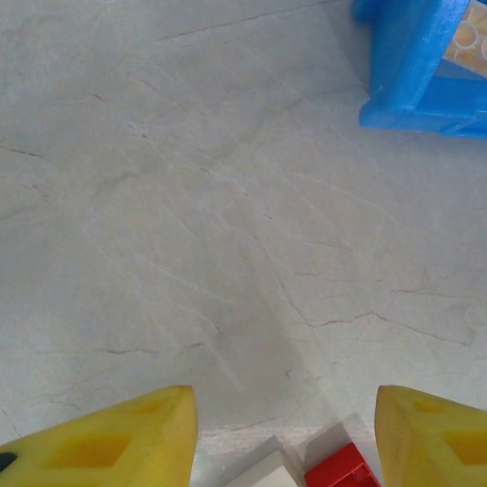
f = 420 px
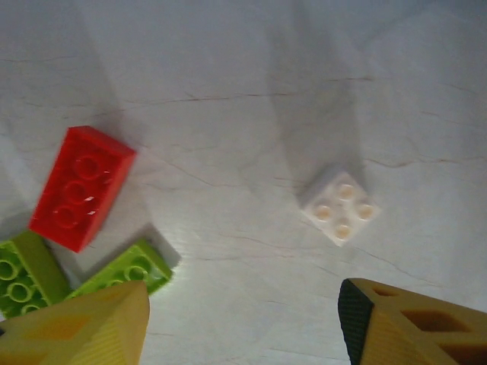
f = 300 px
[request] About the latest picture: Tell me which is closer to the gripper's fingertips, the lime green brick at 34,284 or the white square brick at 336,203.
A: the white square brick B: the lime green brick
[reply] A
